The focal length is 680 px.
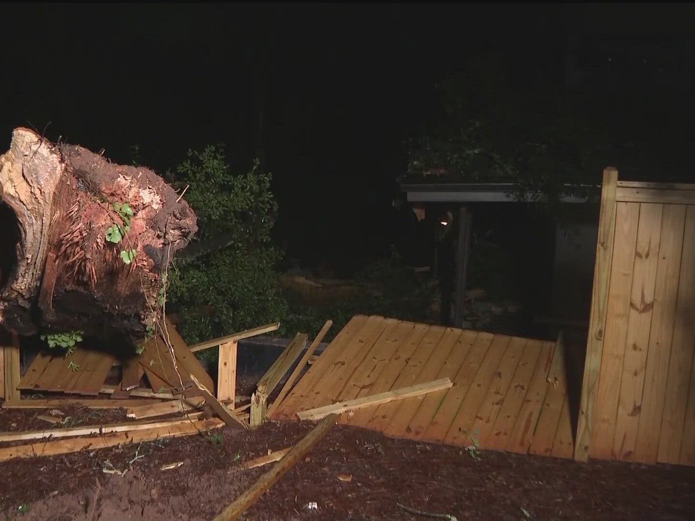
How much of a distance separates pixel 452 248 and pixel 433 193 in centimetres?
216

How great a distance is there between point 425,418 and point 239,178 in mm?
3981

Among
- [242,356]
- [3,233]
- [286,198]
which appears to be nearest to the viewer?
[3,233]

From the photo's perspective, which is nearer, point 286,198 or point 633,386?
point 633,386

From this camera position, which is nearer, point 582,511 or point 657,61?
point 582,511

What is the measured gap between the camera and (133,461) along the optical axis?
5024mm

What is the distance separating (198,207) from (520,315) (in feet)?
18.9

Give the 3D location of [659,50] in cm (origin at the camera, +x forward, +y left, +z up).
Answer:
(1054, -473, 319)

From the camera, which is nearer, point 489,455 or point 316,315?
point 489,455

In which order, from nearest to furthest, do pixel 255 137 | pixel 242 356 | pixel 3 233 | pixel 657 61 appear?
1. pixel 3 233
2. pixel 242 356
3. pixel 657 61
4. pixel 255 137

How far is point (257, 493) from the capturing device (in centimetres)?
436

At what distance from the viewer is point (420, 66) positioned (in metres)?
18.0

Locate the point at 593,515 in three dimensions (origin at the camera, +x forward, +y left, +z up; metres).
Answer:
(4.37, -1.55, -1.62)

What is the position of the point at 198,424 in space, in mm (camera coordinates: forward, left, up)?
(5687, 1262, -1392)

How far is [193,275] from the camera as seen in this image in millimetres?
8020

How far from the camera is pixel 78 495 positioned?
428 centimetres

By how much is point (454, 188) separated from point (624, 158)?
2393 mm

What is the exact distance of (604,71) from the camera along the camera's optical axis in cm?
1048

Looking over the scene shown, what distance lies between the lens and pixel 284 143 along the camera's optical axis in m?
19.8

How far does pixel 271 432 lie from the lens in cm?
554

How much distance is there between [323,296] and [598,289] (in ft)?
26.4

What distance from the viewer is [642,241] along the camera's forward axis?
16.7 ft

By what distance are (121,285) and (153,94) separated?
12.1 m
